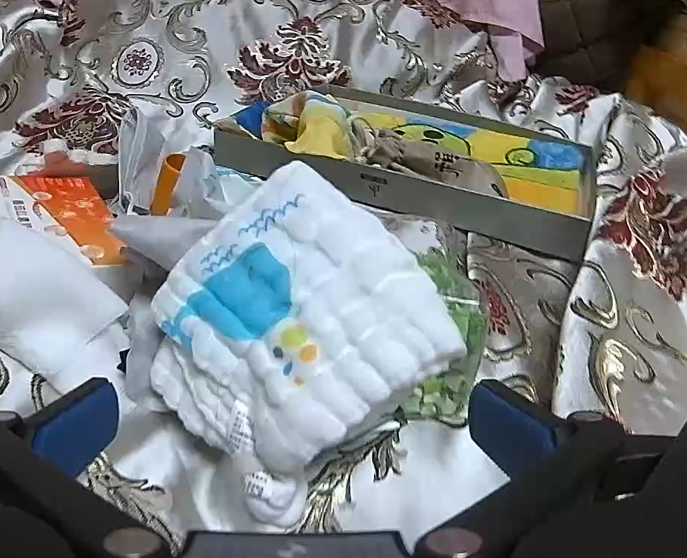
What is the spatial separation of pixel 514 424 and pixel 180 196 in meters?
0.239

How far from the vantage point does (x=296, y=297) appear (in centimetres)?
22.2

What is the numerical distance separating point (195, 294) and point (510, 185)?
15.29 inches

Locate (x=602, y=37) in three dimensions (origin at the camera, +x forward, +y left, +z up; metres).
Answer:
(0.729, -0.412, 0.367)

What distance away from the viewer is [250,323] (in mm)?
224

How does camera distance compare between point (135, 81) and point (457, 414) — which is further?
point (135, 81)

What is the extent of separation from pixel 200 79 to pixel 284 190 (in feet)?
1.531

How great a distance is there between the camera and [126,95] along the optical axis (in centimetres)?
57.2

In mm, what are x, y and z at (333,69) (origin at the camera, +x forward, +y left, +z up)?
(690, 10, 275)

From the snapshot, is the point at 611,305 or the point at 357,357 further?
the point at 611,305

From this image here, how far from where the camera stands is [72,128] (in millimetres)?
476

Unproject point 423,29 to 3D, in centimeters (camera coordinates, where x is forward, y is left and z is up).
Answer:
(72.1, -11.9, 35.2)

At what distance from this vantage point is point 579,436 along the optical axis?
86 mm

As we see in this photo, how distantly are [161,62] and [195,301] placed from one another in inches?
19.72

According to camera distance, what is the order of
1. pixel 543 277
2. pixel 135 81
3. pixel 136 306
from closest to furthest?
pixel 136 306, pixel 543 277, pixel 135 81

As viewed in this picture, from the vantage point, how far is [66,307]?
0.809ft

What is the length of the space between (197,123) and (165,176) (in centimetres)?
26.3

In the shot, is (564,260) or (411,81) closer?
(564,260)

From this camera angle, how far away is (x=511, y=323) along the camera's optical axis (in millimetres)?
342

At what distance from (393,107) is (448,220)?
28.8 centimetres

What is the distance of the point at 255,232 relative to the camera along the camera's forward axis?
0.243 meters

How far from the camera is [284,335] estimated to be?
8.52 inches

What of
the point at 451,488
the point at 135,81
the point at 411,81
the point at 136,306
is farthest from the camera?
the point at 411,81
